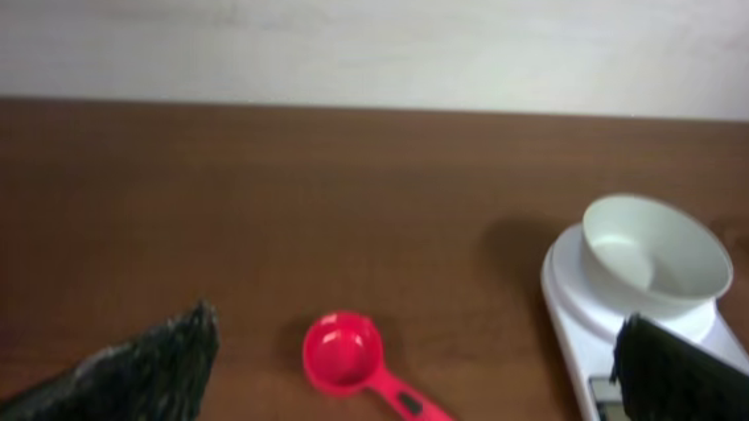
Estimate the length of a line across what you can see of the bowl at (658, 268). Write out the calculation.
Real size ≈ 12.4 cm
Edges: (585, 256), (728, 256)
Size in pixels = 728 − 585 = 143 px
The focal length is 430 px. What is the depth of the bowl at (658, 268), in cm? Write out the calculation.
Distance from the camera = focal length × real size / size in pixels = 430 × 12.4 / 143 = 37.3 cm
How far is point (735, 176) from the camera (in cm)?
62.5
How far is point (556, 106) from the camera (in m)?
0.708
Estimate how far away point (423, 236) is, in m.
0.461
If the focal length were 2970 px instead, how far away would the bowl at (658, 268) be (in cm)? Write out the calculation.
Distance from the camera = focal length × real size / size in pixels = 2970 × 12.4 / 143 = 257.5 cm
